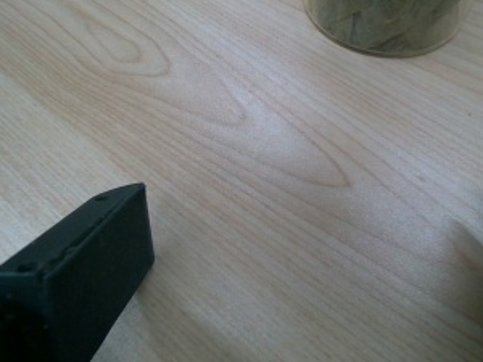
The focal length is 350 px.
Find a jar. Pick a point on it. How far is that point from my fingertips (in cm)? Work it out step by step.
Where the fingertips would meet: at (313, 195), depth ≈ 11.2 cm
Jar: at (390, 15), depth ≈ 11.5 cm
Ahead = object depth - fingertip depth = 11.5 - 11.2 = 0.3 cm
Right of the fingertips ≈ 2.6 cm
Down from the fingertips ≈ -5.9 cm
Straight-line distance = sqrt(ahead^2 + right^2 + down^2) = sqrt(0.3^2 + 2.6^2 + (-5.9)^2) = 6.5 cm
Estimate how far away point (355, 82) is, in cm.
12.3
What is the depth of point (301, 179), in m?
0.106
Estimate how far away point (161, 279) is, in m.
0.093
